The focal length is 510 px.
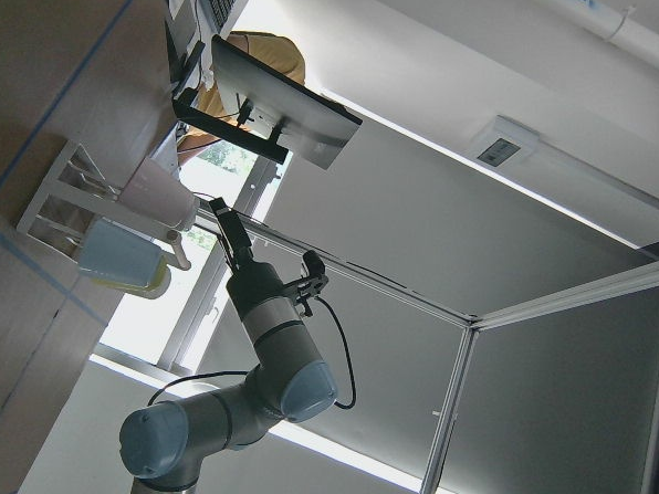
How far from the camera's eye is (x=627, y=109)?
7.657 ft

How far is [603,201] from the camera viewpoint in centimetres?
282.8

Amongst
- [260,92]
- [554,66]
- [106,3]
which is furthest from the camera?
[554,66]

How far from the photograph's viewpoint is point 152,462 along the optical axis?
571 millimetres

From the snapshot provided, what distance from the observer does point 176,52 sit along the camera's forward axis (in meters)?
1.00

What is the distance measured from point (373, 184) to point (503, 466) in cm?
163.7

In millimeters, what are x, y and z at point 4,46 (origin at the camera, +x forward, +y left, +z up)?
(456, 289, 179)

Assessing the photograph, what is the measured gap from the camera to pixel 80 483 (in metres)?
2.19

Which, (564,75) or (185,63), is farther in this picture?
(564,75)

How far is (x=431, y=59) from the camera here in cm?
235.9

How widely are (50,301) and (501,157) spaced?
7.772ft

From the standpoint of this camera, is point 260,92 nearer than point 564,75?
Yes

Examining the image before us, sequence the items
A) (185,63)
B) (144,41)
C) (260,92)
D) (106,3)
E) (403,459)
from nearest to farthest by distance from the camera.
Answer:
(106,3) < (144,41) < (260,92) < (185,63) < (403,459)

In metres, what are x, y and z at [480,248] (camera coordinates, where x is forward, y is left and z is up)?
(2.916, -0.854, -0.006)

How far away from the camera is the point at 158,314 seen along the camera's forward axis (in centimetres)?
266.1

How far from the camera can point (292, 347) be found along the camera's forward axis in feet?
2.19

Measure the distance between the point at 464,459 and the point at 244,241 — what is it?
227.9 cm

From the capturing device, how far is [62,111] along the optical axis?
1.983 feet

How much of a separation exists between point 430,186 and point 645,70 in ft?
3.78

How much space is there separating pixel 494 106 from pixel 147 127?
2.00 meters

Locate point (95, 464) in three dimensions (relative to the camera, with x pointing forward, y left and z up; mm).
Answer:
(2221, 1016, -947)

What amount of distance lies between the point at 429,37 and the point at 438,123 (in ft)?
1.97

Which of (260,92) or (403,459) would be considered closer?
(260,92)
